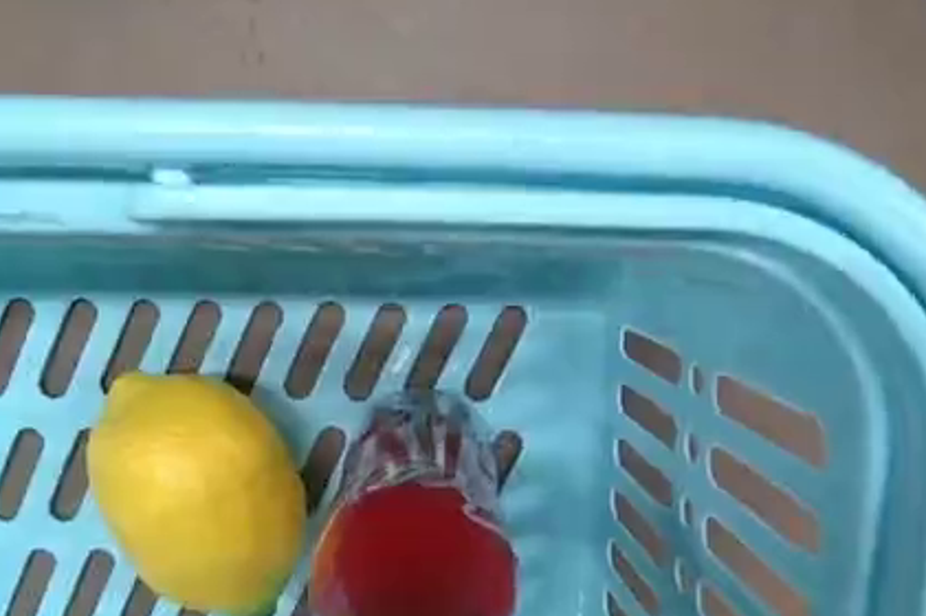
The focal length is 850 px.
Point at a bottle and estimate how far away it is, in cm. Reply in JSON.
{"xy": [414, 562], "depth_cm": 19.1}
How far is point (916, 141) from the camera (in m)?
0.302
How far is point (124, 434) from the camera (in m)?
0.261
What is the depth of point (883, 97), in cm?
29.8
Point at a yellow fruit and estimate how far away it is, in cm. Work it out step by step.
Pixel: (199, 491)
Edges: (89, 445), (299, 535)
Span in pixels = √((299 − 89)² + (535 − 445)²) = 228 px
Real span ≈ 7.2 cm
Distance from the camera = focal length × real span ÷ span in pixels = 850 × 7.2 ÷ 228 = 26.8 cm
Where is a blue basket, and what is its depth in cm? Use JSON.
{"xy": [746, 366], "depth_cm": 19.8}
